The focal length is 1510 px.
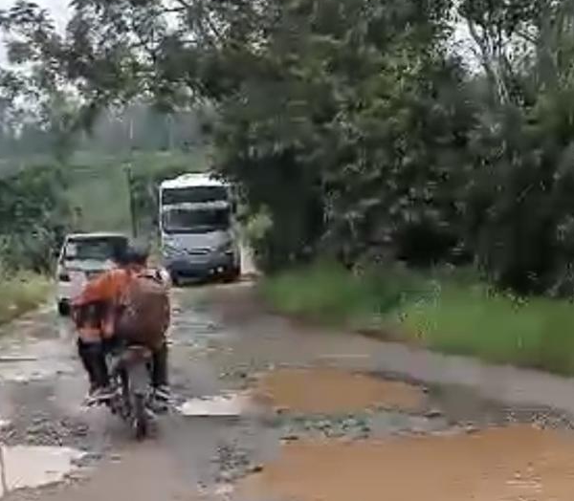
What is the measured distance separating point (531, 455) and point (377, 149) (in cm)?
1242

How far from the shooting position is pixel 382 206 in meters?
24.0

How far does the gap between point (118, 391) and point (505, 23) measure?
28.0 feet

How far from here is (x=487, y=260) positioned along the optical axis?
69.2 ft

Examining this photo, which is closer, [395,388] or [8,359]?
[395,388]

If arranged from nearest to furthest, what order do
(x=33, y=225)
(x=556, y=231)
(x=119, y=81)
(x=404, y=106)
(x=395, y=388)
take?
1. (x=395, y=388)
2. (x=556, y=231)
3. (x=404, y=106)
4. (x=119, y=81)
5. (x=33, y=225)

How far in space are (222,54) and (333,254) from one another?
19.2 ft

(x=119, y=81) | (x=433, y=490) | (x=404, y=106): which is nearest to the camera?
(x=433, y=490)

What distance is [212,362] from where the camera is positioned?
19.3 metres

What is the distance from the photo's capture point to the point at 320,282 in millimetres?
26934

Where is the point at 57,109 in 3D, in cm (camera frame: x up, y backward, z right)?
(319, -3435, -519)

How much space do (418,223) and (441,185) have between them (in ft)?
2.90

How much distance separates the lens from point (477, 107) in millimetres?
21748

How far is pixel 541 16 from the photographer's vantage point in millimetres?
18796

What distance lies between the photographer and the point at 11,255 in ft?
130

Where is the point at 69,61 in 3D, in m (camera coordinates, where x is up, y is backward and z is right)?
(4.03, -32.37, -4.64)

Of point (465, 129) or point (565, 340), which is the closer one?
point (565, 340)

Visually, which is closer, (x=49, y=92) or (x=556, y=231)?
(x=556, y=231)

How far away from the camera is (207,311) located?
29.8 m

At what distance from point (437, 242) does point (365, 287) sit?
170 centimetres

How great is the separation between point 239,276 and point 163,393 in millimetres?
30759

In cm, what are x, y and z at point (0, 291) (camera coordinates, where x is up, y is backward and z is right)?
(-78, -2916, -550)

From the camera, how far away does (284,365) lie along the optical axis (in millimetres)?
18700
